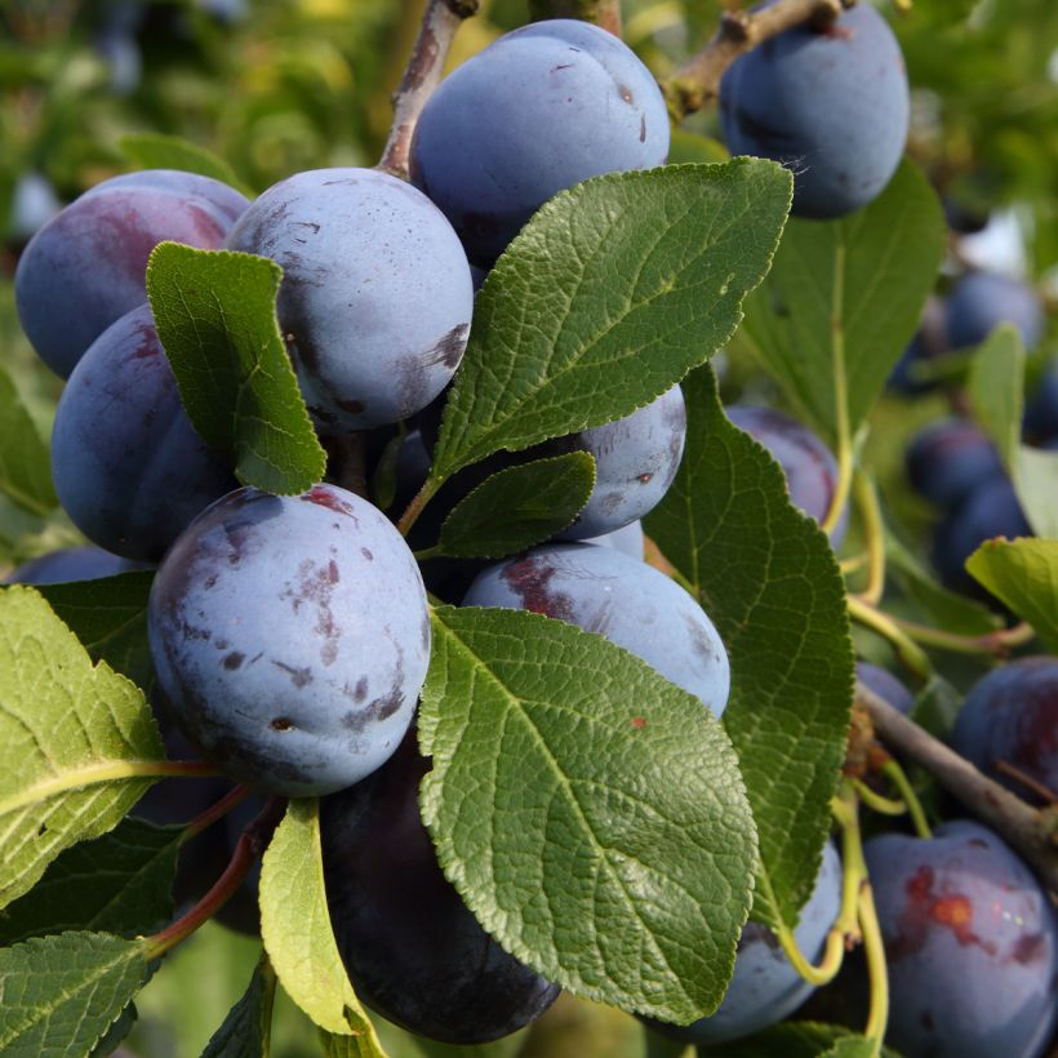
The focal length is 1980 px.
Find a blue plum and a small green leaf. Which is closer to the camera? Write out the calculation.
Blue plum: at (290, 638), depth ≈ 24.0 cm
Small green leaf: at (768, 636), depth ≈ 30.8 cm
Comparison: 24.0 < 30.8
Answer: blue plum
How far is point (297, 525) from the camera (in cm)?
24.5
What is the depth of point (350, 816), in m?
0.271
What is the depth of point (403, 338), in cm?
25.2
